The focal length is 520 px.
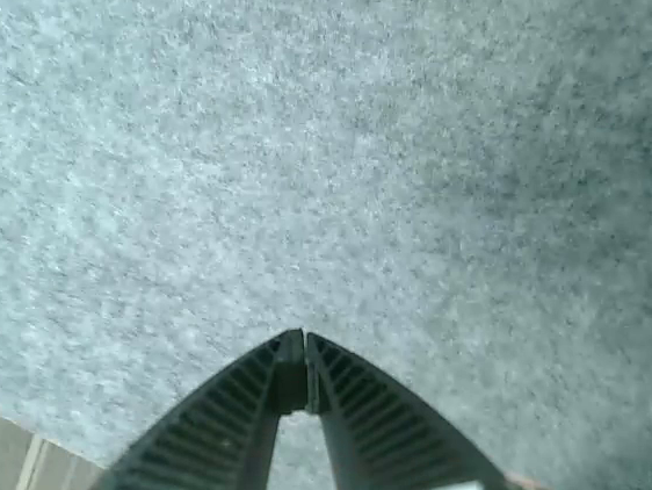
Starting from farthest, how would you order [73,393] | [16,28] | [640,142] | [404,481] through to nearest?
[73,393], [16,28], [640,142], [404,481]

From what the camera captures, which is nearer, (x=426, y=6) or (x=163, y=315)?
(x=426, y=6)

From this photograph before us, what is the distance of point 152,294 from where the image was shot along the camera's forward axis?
0.242 metres

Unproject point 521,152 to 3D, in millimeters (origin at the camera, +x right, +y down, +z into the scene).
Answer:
(77, -36, 205)

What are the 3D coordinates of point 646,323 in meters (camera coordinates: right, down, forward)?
(0.127, 0.031, 0.206)

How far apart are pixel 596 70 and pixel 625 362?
115 mm

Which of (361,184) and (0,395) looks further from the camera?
(0,395)

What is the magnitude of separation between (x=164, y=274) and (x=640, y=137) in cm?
20.4

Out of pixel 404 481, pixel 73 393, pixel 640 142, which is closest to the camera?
pixel 404 481

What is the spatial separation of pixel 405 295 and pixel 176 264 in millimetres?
103

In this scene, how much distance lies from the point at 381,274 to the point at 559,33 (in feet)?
0.376

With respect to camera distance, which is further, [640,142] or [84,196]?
[84,196]

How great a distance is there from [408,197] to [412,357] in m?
0.068

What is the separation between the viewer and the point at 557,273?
0.685 ft

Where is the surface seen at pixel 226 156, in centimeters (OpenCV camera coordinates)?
(-4.3, -3.8, 22.6)

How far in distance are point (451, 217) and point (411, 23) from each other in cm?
7.7

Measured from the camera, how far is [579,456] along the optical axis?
216 mm

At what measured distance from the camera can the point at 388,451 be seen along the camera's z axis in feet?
0.289

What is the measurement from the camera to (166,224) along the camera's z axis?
23.6 centimetres

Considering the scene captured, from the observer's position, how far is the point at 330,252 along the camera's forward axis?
0.224 m

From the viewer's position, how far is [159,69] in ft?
0.740

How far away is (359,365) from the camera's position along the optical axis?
116mm

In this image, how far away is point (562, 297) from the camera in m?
0.210
